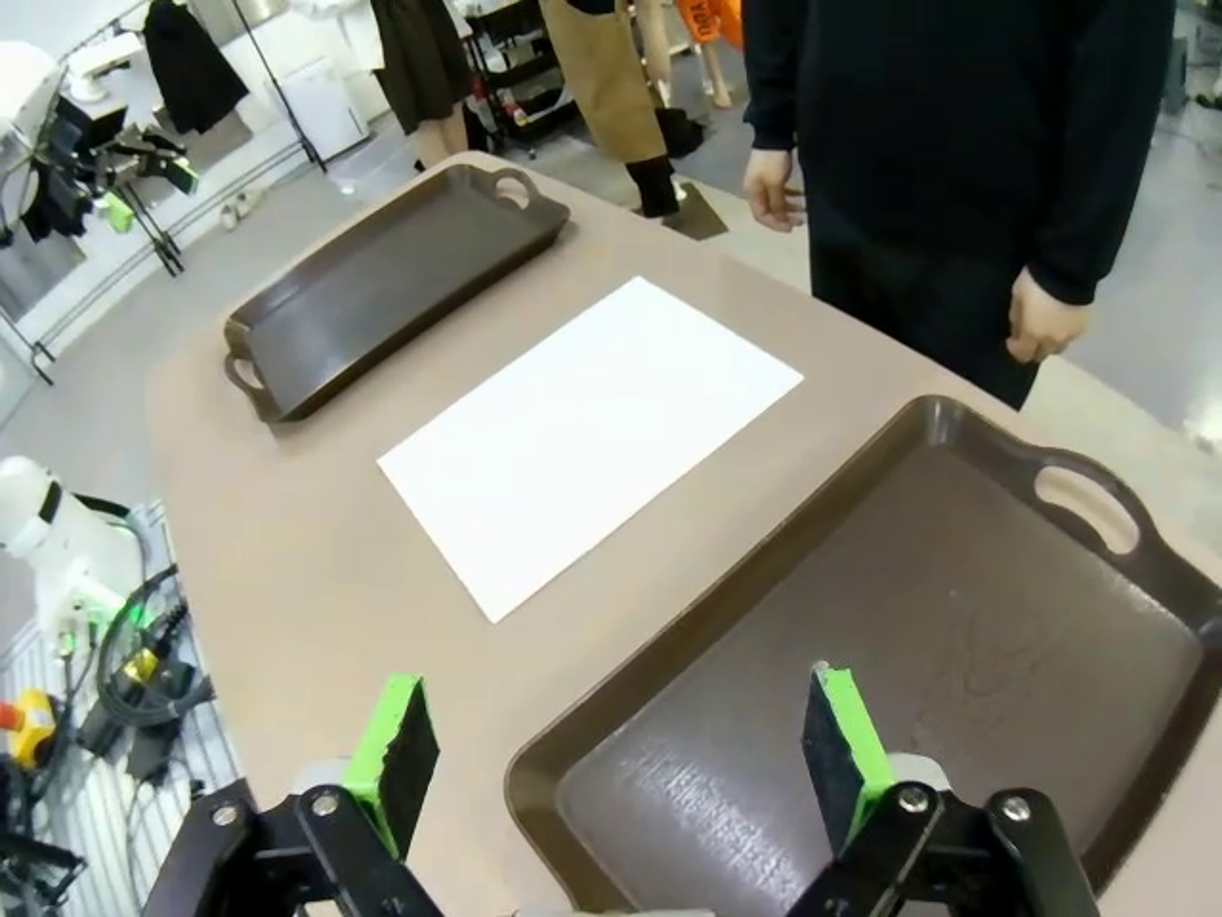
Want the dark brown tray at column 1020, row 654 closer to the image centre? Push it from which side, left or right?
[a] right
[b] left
a
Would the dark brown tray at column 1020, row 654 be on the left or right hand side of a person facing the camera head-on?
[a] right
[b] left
b
